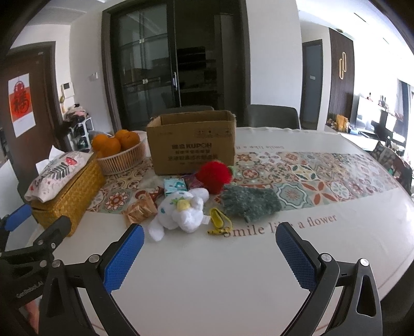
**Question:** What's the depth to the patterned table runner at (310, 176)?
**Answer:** Its depth is about 42.4 cm.

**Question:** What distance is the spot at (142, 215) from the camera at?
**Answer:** About 31.0 cm from the camera.

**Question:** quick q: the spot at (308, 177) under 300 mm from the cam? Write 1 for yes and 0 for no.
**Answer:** 0

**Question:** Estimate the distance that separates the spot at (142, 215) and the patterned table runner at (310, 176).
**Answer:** My estimate is 47.7 cm.

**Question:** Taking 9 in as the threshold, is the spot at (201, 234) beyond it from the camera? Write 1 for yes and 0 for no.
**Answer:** 1

